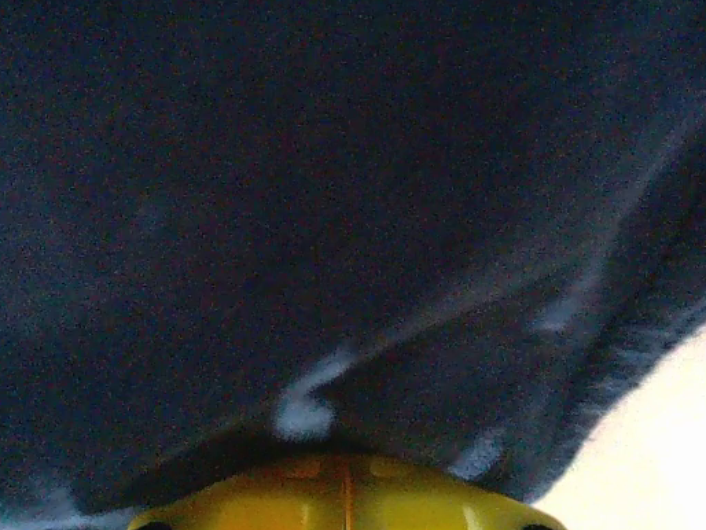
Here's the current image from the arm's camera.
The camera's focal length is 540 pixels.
> quick q: point <410, 424> under 4.5 centimeters from the cam? (Y/N)
N
> Checking: how far is point <203, 243> from my camera right now? Answer in cm. Round it.
Approximately 7 centimeters
> Is it the case that point <467, 515> is closer to the camera than point <467, 407>? (Y/N)
Y
> the camera and point <643, 508> more than 4 centimeters apart? (Y/N)
Y
> Please compare point <396, 423> and point <2, 109> and say which is nearer to the camera.
Point <2, 109>
> Give me the direct distance from point <643, 508> to point <396, 423>. Answer in cm. Round it.
Approximately 6 centimeters
